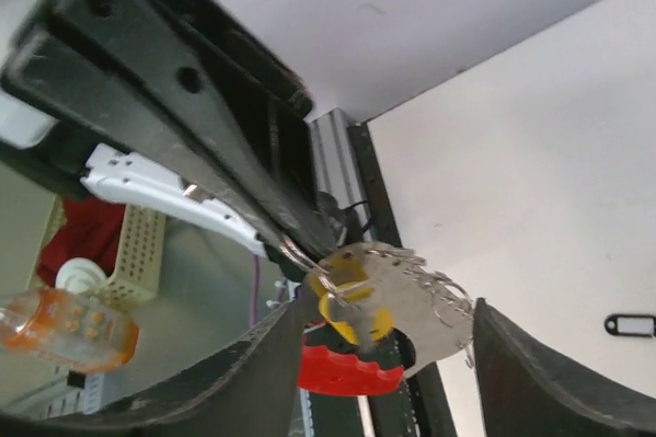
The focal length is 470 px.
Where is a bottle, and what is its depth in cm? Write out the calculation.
Location: (54, 325)
Opposite edges: (40, 357), (61, 290)
Size in the image = √((61 − 40)² + (357 − 290)²) = 70 px
Actual size ≈ 8.8 cm
Distance from the camera = focal length × actual size ÷ size in the image = 470 × 8.8 ÷ 70 = 59.1 cm
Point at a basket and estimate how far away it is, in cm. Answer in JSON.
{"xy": [127, 289], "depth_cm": 69.5}
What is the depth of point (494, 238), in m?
0.54
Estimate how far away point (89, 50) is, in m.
0.16
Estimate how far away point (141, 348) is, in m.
0.69
